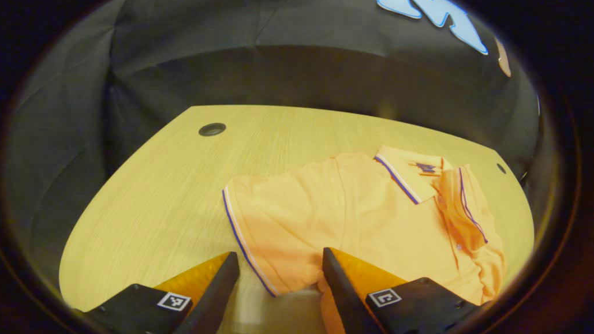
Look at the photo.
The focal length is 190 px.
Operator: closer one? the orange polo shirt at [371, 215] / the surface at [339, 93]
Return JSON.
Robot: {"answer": "orange polo shirt at [371, 215]"}
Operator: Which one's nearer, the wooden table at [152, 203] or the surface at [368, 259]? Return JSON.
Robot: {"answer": "surface at [368, 259]"}
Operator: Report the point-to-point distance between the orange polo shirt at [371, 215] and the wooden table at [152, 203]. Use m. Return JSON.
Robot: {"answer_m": 0.281}
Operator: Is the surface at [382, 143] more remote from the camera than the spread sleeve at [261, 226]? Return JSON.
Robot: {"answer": true}
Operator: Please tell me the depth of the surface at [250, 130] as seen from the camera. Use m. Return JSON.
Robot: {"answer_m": 0.360}
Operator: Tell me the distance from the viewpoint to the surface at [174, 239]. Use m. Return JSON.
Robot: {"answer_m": 0.154}
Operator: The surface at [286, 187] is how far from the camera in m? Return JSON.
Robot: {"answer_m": 0.223}
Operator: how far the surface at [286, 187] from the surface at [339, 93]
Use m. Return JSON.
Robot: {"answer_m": 0.362}
